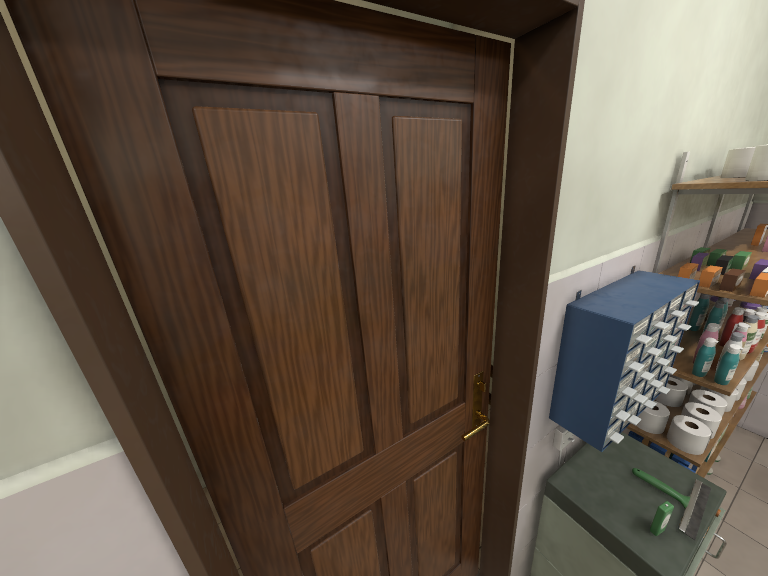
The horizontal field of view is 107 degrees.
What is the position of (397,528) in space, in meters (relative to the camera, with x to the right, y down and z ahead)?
(0.043, 0.770, 0.913)

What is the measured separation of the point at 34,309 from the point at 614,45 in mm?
1112

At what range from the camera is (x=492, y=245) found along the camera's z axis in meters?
0.795

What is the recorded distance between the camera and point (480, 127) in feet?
2.183

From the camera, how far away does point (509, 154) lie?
0.722m

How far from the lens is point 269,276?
0.511m

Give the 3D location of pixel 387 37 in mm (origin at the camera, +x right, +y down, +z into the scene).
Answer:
(6, -444, 506)

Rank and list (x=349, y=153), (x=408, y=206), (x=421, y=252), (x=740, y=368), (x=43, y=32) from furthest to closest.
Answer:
(x=740, y=368) → (x=421, y=252) → (x=408, y=206) → (x=349, y=153) → (x=43, y=32)

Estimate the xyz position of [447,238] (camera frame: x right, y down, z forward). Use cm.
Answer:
(15.7, -12.3, 70.6)

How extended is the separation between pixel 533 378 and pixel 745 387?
1525mm

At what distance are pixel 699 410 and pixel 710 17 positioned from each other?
4.702 ft

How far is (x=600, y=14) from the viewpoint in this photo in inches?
23.67

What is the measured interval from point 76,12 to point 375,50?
39.3 cm

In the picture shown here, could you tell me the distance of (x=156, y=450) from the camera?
14.92 inches

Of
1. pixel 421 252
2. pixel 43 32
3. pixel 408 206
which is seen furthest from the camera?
pixel 421 252

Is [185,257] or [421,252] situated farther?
[421,252]

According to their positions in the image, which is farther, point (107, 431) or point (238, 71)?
point (238, 71)

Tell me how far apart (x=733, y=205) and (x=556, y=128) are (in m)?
1.782

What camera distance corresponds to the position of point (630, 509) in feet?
3.111

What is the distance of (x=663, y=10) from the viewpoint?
718 millimetres

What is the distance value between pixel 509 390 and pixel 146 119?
3.439 ft

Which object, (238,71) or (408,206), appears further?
(408,206)

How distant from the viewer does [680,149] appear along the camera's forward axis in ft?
3.255
